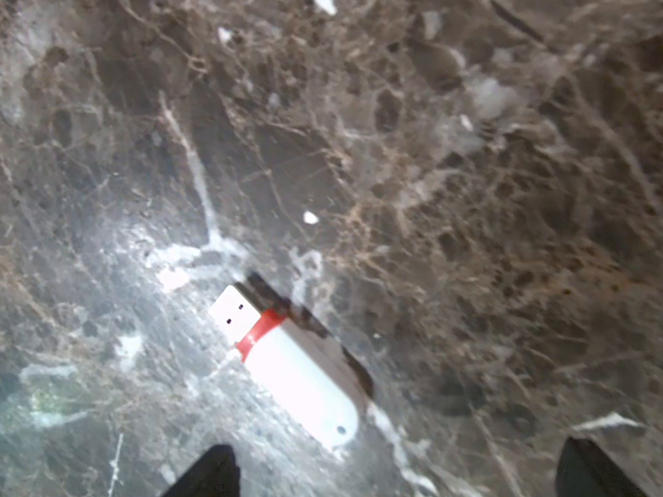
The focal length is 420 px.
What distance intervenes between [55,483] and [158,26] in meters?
0.16

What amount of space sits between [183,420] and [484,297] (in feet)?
0.35

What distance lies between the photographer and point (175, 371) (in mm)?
153

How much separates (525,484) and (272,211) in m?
0.11

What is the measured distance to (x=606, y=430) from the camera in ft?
0.36

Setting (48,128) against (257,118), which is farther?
(48,128)

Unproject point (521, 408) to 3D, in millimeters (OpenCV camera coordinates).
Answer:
(56, 43, 118)

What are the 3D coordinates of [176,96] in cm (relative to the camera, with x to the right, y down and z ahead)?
(-4.5, -4.3, 13.5)

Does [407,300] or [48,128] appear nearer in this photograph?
[407,300]

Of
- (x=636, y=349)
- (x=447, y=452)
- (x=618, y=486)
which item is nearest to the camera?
(x=618, y=486)

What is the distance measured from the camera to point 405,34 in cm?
11.0

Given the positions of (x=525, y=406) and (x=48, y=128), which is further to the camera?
(x=48, y=128)

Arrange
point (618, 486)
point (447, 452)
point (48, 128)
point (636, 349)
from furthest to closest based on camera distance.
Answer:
point (48, 128) → point (447, 452) → point (636, 349) → point (618, 486)

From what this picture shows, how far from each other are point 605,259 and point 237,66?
116 mm

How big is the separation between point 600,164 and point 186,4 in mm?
124

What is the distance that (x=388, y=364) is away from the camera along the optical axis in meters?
0.13

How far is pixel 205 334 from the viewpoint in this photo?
14.7cm

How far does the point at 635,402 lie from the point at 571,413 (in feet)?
0.06

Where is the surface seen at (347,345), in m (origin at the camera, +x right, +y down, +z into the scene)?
(0.006, 0.027, 0.132)

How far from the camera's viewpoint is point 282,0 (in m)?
0.12

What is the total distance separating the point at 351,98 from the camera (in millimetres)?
118

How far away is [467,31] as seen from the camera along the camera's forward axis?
105 millimetres

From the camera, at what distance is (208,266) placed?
0.14m
